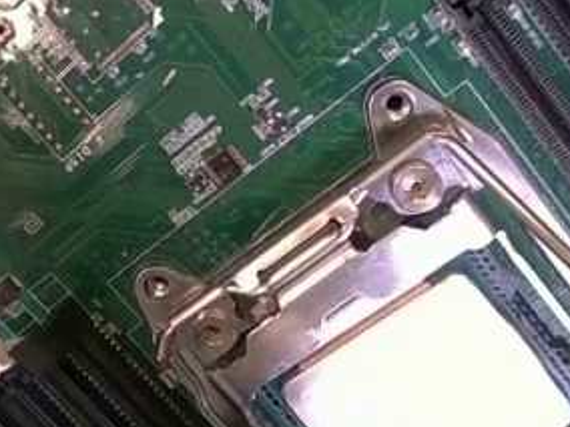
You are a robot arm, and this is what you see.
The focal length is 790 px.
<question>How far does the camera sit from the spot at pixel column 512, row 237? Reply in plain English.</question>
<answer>Roughly 14.4 cm from the viewpoint.</answer>
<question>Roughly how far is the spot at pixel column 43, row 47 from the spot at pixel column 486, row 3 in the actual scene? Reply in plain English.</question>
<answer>7.5 cm</answer>
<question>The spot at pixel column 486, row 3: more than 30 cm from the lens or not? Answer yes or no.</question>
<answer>no</answer>
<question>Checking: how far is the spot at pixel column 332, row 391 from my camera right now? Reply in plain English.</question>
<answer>15.0 cm, roughly.</answer>
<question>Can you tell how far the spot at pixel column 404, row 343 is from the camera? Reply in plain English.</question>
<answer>I'd say 14.6 cm.</answer>
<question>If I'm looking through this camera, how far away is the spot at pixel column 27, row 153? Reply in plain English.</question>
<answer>Its depth is about 14.6 cm.</answer>
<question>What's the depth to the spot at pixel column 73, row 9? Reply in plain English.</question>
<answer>Maybe 13.7 cm.</answer>
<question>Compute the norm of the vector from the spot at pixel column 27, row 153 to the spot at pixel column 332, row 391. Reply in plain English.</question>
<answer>7.3 cm or so.</answer>
